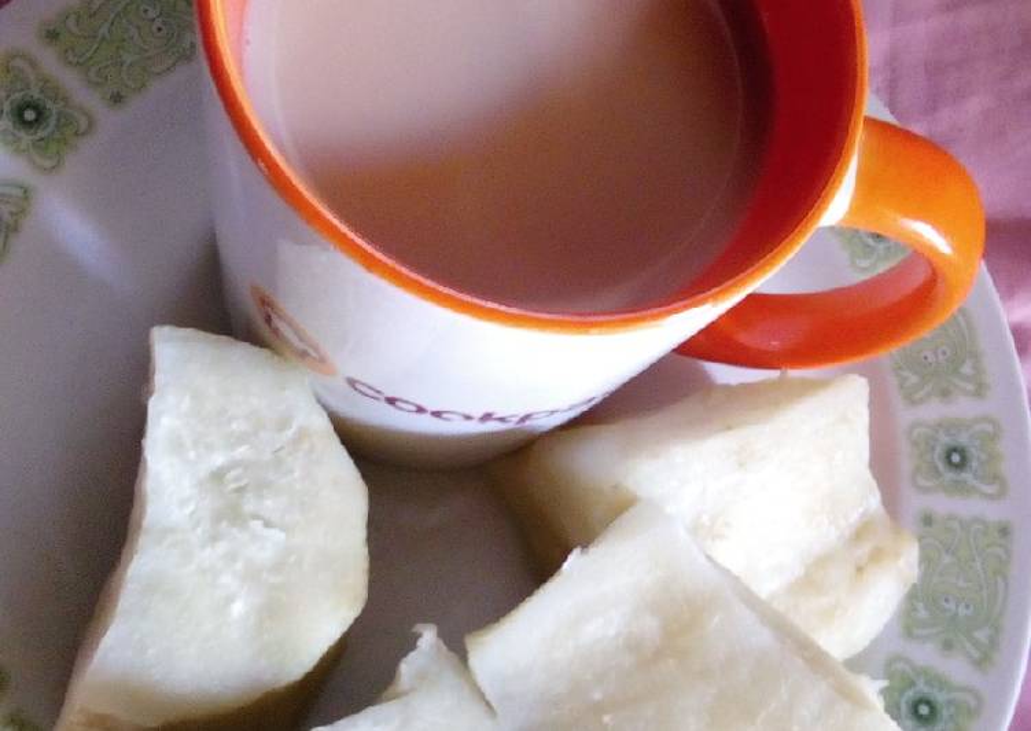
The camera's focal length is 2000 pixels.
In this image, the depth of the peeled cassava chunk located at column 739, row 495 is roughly 28.5 cm.
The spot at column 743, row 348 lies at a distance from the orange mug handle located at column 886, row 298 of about 2.1 cm.
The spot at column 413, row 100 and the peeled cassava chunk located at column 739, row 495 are 7.3 cm apart.
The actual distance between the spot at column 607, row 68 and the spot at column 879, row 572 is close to 8.3 cm.
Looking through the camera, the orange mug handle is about 28.3 cm away.
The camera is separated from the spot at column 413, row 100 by 27.0 cm.
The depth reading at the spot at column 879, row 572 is 29.0 cm.
